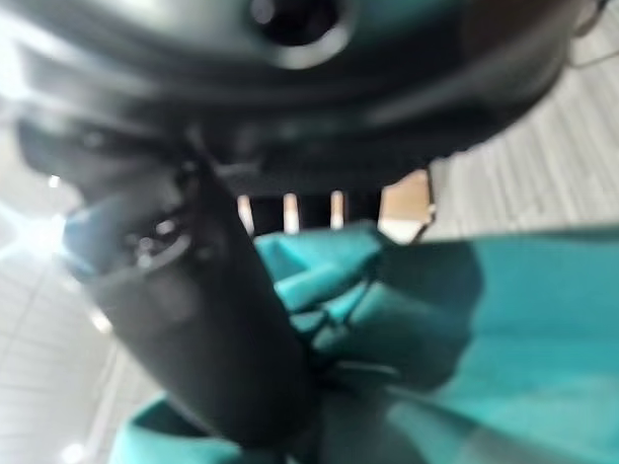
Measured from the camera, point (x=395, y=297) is 4 inches away.
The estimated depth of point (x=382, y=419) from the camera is 3 inches.
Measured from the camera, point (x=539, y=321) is 3 inches away.
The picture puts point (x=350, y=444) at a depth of 3 inches.
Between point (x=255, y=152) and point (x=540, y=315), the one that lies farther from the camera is point (x=540, y=315).
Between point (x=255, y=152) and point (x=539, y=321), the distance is 4 inches.
